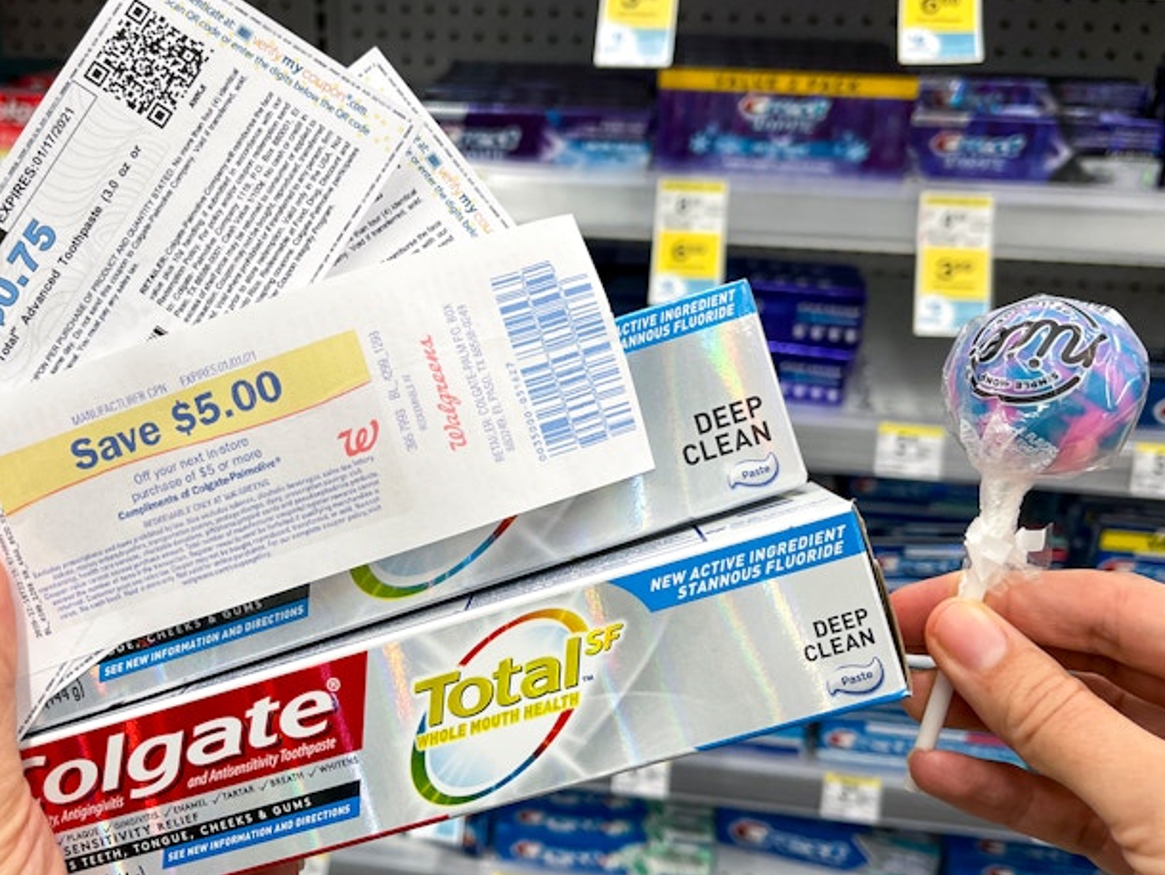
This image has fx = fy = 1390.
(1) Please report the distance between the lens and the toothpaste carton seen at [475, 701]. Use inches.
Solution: Depth: 12.1 inches.
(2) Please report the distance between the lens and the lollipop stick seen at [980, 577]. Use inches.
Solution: Depth: 12.8 inches.
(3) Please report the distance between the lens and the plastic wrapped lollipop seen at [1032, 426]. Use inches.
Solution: Depth: 12.1 inches.
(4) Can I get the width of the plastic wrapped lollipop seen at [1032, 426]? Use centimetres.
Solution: About 4.1 centimetres across.
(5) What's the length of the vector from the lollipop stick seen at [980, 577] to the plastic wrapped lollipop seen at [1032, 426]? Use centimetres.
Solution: roughly 3.9 centimetres
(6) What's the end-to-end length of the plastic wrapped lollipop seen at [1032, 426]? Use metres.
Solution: 0.104 metres, roughly.
